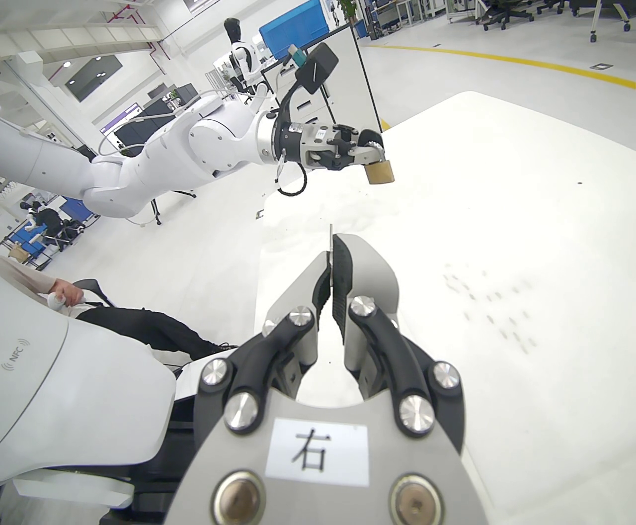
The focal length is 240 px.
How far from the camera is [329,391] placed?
263 mm

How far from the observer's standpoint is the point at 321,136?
343 millimetres

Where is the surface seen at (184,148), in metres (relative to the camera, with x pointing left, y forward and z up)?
(0.216, 0.353, 0.161)

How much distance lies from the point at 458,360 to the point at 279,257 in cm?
34.2

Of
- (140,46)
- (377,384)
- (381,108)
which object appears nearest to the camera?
(377,384)

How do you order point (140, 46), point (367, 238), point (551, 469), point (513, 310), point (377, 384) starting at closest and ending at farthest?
1. point (377, 384)
2. point (551, 469)
3. point (513, 310)
4. point (367, 238)
5. point (140, 46)

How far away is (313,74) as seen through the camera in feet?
0.900

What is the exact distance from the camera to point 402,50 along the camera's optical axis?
12.393ft

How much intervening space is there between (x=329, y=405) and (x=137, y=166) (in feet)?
1.510

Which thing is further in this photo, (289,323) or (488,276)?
(488,276)

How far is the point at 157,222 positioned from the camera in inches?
134.26

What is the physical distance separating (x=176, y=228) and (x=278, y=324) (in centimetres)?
350.1

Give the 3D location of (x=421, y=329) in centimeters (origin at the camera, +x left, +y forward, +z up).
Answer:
(-10.6, 25.8, -8.4)

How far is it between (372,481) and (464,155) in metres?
0.485

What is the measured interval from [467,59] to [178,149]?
3466 millimetres

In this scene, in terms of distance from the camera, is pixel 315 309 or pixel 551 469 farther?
pixel 551 469

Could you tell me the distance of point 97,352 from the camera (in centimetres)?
32.0

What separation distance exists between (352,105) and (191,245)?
2.093m

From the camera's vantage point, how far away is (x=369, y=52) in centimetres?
455.0

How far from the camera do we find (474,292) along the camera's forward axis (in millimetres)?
257

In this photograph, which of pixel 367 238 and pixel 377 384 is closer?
pixel 377 384

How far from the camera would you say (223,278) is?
5.949 ft

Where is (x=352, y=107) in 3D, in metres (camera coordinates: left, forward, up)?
(-0.241, 1.982, 1.227)
